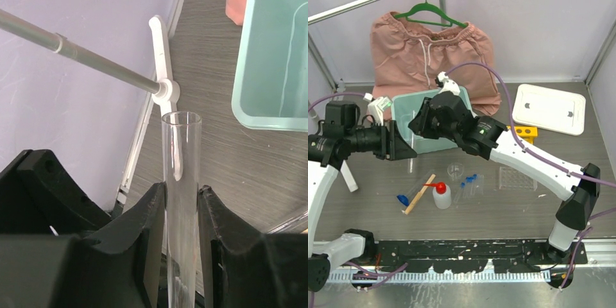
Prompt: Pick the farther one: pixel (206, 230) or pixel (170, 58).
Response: Pixel (170, 58)

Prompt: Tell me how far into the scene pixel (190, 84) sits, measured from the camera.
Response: 558 mm

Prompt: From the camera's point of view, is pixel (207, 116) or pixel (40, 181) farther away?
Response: Pixel (207, 116)

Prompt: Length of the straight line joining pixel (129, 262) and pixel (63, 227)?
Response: 132 mm

